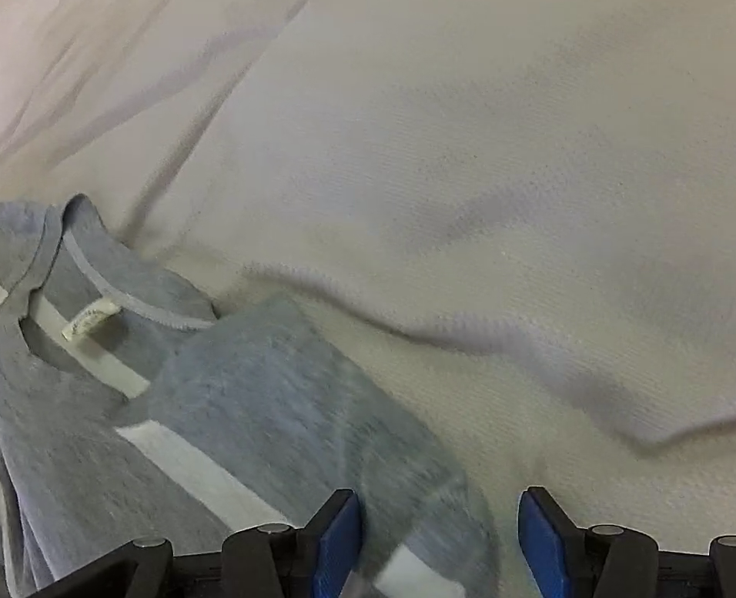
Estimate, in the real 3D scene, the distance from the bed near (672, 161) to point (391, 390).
9.8cm
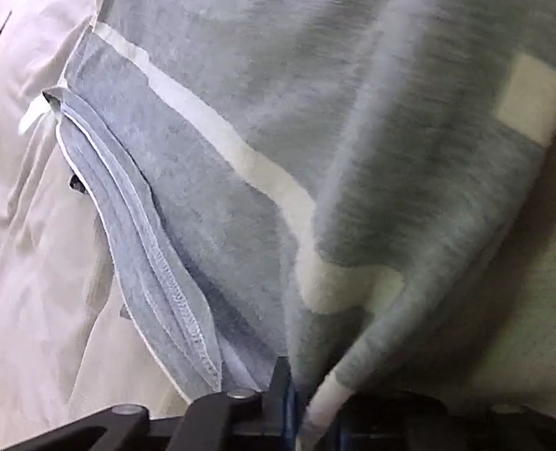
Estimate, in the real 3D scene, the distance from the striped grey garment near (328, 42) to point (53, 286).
35.9cm
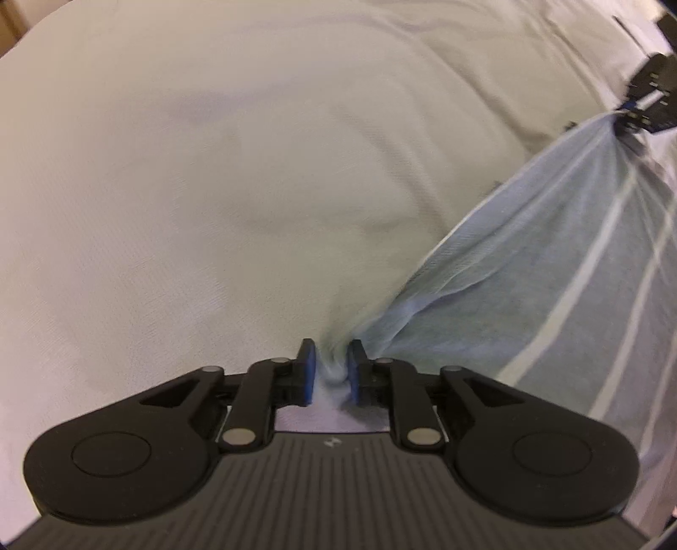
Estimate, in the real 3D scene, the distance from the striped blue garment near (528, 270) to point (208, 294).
20.3cm
